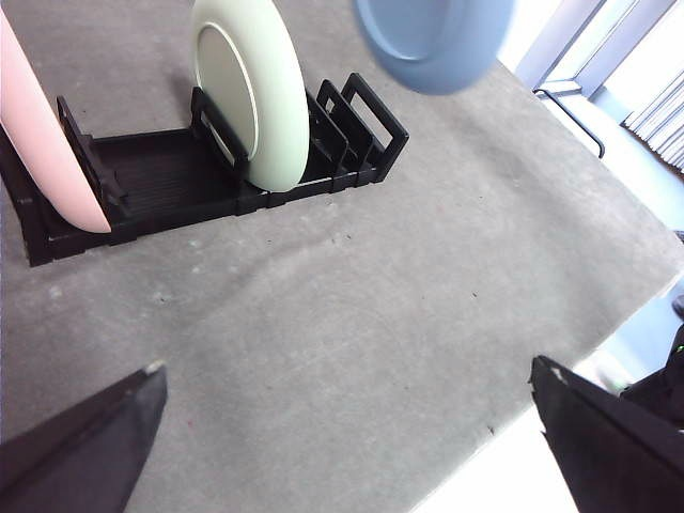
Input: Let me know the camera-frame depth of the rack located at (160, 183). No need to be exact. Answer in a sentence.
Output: Measured from the camera, the rack located at (160, 183) is 491mm away.
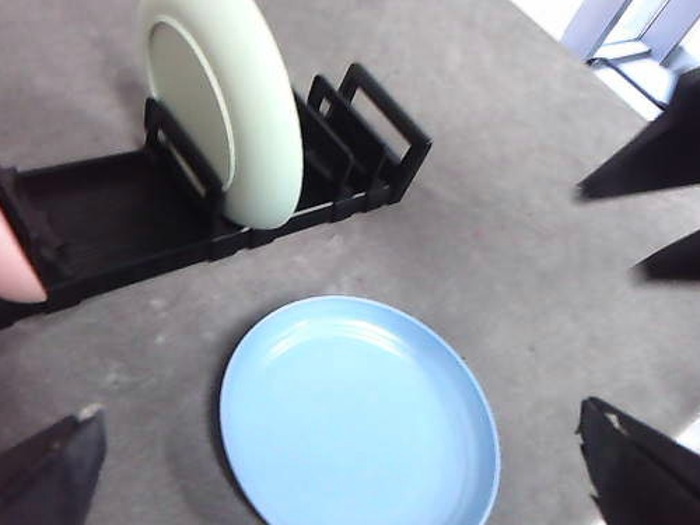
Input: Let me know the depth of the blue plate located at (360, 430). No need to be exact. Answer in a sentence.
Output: Measured from the camera, the blue plate located at (360, 430) is 450mm away.
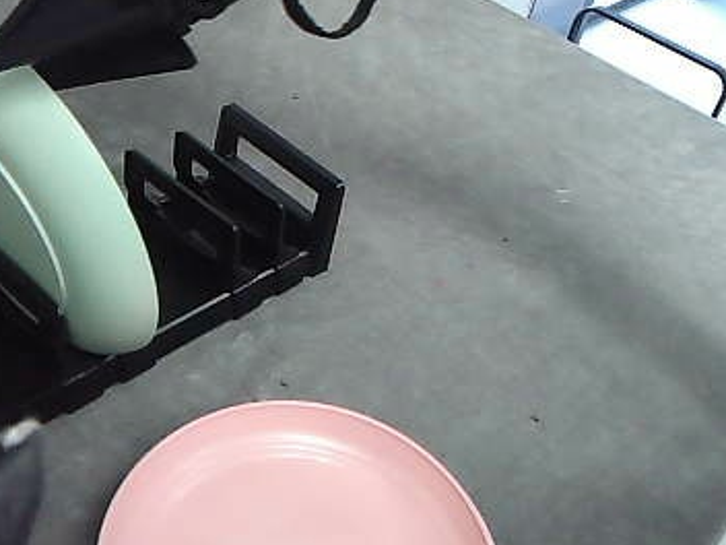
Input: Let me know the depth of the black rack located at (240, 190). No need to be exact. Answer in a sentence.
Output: Measured from the camera, the black rack located at (240, 190) is 648mm away.
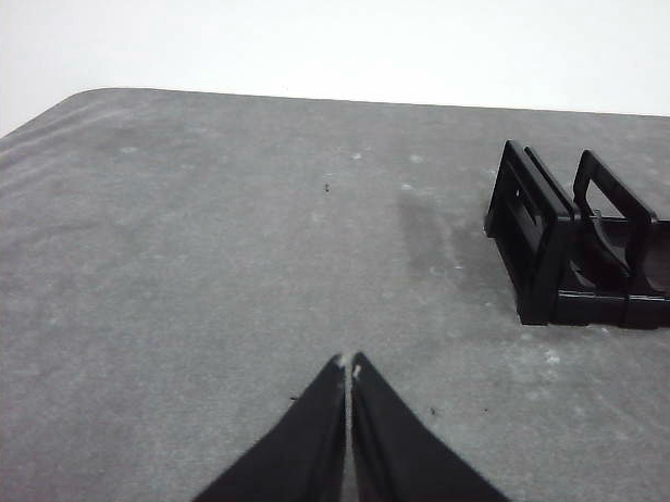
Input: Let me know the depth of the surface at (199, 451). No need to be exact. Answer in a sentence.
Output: Measured from the camera, the surface at (199, 451) is 230mm away.
